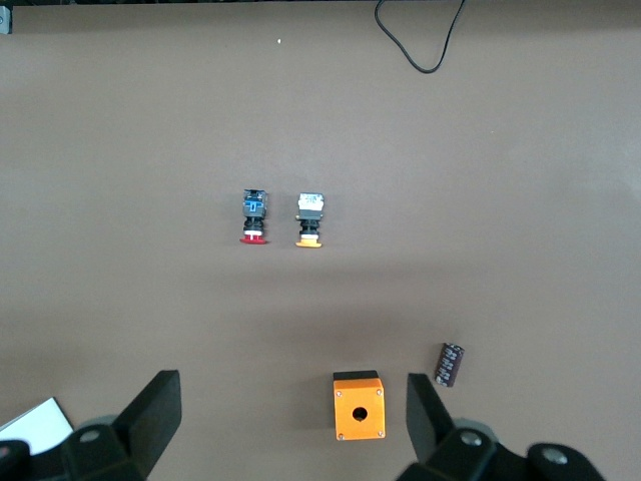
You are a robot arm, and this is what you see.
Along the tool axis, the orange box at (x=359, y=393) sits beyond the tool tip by 37.6 centimeters.
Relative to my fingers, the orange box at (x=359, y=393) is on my right.
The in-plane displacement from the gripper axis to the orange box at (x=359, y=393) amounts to 6.7 centimeters to the right and 20.5 centimeters down.
